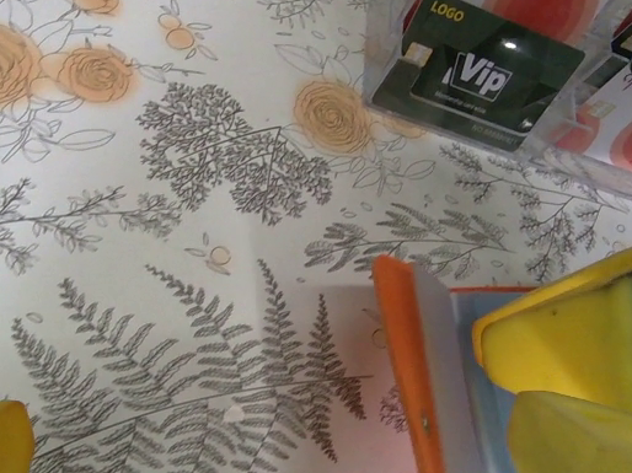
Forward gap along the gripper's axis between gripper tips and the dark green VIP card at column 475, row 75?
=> 6.6 in.
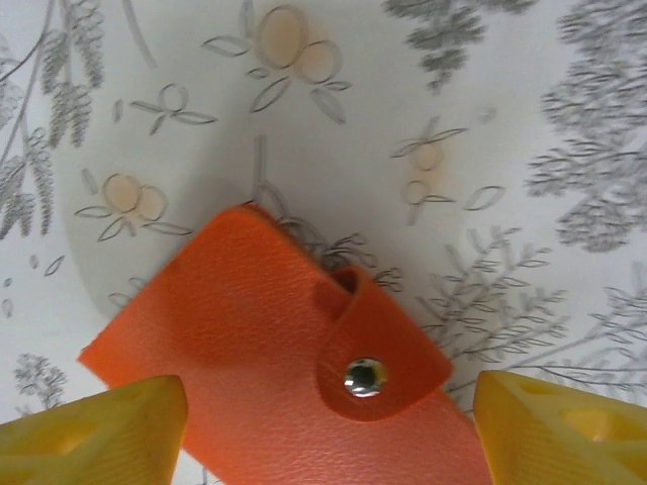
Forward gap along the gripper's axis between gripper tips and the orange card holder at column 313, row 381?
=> 0.3 in.
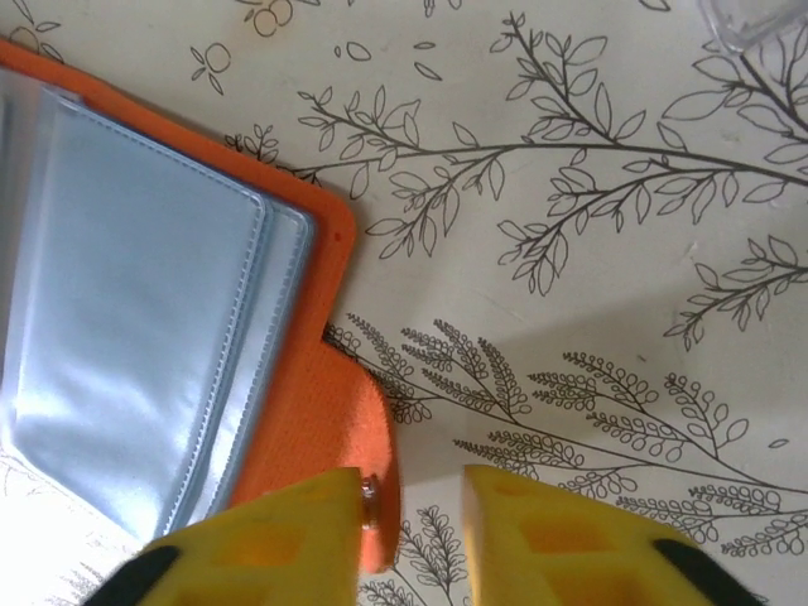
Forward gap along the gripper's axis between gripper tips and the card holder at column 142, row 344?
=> 1.0 in.
